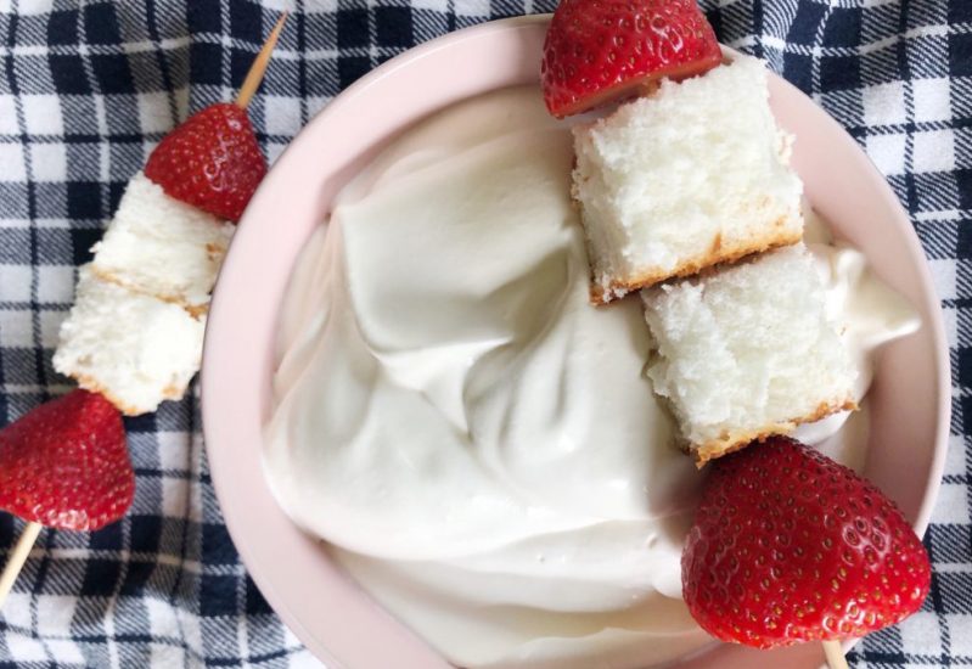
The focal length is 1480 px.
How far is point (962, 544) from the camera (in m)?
0.32
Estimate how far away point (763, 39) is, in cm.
31.3
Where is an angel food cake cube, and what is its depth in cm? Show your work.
Location: (685, 180)
Edges: (588, 251), (773, 119)
Apparent size = sqrt((773 - 588)^2 + (251 - 119)^2) = 227 px
True size ≈ 4.0 cm
Depth = focal length * true size / apparent size = 1480 * 4.0 / 227 = 26.1 cm
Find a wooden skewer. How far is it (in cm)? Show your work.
Location: (259, 66)
Edges: (240, 106), (285, 12)
Apparent size = sqrt((285 - 240)^2 + (106 - 12)^2) = 104 px
True size ≈ 2.1 cm
Depth = focal length * true size / apparent size = 1480 * 2.1 / 104 = 29.9 cm
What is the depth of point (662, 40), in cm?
25.5
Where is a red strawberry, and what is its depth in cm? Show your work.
Location: (798, 551)
Edges: (689, 534), (930, 573)
Apparent size = sqrt((930 - 689)^2 + (573 - 534)^2) = 244 px
True size ≈ 4.2 cm
Depth = focal length * true size / apparent size = 1480 * 4.2 / 244 = 25.5 cm
